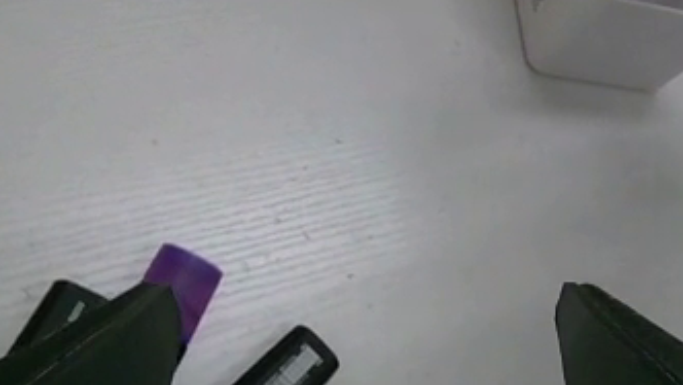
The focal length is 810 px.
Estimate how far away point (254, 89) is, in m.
0.36
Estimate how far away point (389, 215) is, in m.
0.36
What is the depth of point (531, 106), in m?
0.42
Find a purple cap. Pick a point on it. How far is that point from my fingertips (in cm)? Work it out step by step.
Where the fingertips would meet: pixel (364, 299), depth: about 14.9 cm
Purple cap: pixel (200, 276), depth: about 30.1 cm
Forward = object depth - fingertip depth = 30.1 - 14.9 = 15.2 cm
Right of the fingertips: about -6.7 cm
Down from the fingertips: about 0.8 cm
Total distance = sqrt(forward^2 + right^2 + down^2) = sqrt(15.2^2 + (-6.7)^2 + 0.8^2) = 16.6 cm
